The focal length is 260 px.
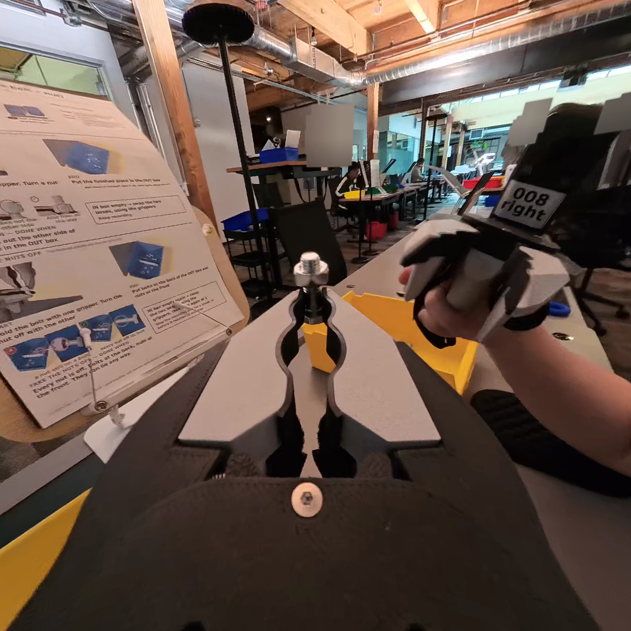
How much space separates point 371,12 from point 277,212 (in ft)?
18.987

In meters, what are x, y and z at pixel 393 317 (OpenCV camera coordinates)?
(0.183, 0.004, 0.622)

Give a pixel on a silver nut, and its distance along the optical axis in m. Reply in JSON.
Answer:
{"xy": [311, 275], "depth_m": 0.129}

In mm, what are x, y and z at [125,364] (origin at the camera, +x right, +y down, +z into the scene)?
(-245, 63, 342)

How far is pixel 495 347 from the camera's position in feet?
0.982

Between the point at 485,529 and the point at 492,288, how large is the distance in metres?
0.203

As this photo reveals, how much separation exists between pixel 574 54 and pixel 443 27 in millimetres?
2072

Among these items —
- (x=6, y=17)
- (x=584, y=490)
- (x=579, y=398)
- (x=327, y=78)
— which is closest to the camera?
(x=579, y=398)

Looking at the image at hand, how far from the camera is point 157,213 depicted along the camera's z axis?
1.305ft

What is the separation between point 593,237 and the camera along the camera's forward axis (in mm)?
1613

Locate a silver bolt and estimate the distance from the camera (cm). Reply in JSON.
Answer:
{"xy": [310, 307], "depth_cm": 13.6}

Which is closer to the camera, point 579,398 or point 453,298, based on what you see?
point 453,298

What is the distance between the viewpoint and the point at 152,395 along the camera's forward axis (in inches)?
20.35

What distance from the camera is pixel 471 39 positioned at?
4.148 metres

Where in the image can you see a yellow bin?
(440,355)

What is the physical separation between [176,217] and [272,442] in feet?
1.468

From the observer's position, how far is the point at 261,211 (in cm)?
242.1

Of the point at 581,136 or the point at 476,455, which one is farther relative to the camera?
the point at 581,136

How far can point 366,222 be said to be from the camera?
15.169 feet

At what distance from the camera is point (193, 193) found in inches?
108.38

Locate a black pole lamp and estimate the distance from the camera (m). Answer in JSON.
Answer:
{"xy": [235, 112], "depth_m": 1.756}

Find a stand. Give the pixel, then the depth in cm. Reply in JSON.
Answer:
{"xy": [102, 259], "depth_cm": 34.0}
